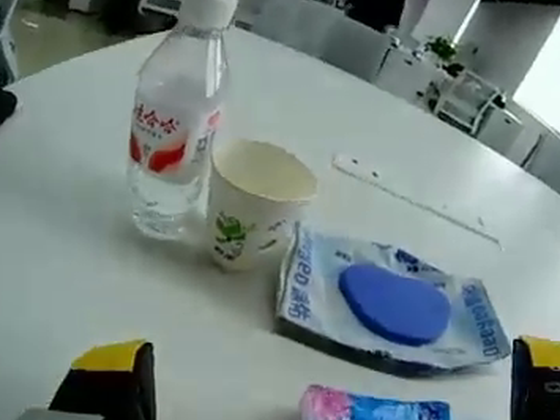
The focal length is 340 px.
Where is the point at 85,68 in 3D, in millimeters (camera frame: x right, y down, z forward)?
(-302, -204, 409)

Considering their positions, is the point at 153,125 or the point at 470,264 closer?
the point at 153,125

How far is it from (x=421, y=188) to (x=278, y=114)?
0.246 metres

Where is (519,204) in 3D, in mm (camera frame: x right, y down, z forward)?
(537, -9, 612)

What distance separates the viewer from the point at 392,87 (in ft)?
9.372

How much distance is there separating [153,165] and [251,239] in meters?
0.079

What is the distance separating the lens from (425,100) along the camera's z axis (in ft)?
9.478

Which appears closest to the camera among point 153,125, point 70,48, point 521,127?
point 153,125

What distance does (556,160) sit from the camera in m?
1.084

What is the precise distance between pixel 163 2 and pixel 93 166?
2652 millimetres

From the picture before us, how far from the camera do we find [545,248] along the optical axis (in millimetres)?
485

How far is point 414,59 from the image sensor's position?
8.811ft

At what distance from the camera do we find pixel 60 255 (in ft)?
0.656

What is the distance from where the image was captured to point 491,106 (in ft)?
8.557

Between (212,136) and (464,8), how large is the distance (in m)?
5.697

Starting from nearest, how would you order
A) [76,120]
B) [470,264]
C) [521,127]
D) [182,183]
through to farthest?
[182,183], [76,120], [470,264], [521,127]

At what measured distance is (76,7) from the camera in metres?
2.798

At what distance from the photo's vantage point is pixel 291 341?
21.6 cm

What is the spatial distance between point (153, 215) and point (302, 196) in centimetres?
10.7

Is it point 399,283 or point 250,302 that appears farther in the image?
point 399,283

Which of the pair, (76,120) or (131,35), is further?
(131,35)

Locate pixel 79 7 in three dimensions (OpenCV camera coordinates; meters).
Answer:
(-2.439, -2.244, 2.805)

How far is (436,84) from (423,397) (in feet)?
10.560
